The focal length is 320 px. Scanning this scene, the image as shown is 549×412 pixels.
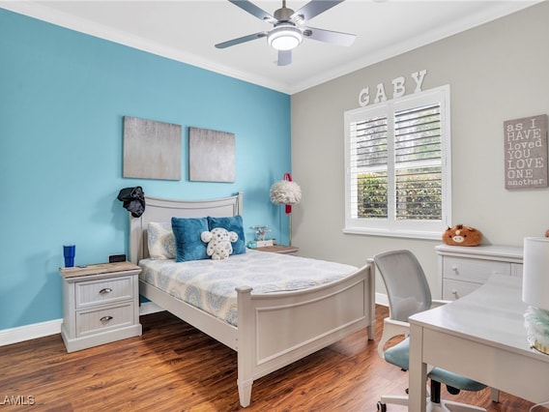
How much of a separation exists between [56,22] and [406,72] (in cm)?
354

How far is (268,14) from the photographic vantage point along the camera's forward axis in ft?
6.82

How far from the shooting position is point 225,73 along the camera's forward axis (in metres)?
4.19

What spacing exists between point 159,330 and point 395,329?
237cm

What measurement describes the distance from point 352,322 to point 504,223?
1661mm

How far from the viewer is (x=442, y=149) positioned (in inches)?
129

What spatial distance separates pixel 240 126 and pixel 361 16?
2.01 meters

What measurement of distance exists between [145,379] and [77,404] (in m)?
0.40

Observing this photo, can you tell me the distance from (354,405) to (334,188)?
113 inches

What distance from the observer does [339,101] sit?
4266 millimetres

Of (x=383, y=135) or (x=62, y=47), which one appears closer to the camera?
(x=62, y=47)

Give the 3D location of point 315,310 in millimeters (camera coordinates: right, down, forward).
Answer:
(297, 756, 2318)

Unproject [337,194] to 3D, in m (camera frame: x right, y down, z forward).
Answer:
(0.85, -0.15, 4.32)

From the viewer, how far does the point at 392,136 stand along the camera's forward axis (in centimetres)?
370

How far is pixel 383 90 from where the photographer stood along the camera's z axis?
377 centimetres

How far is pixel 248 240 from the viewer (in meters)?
4.49

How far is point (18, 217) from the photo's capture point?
2.83m

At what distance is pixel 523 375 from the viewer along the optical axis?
1.01 meters

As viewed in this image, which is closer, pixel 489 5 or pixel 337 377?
pixel 337 377

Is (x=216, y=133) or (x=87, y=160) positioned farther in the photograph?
(x=216, y=133)

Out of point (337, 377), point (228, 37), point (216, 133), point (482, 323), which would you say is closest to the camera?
point (482, 323)

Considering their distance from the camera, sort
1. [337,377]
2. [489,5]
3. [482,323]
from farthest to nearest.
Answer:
1. [489,5]
2. [337,377]
3. [482,323]

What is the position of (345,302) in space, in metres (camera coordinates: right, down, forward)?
(0.56, 0.76, 2.55)
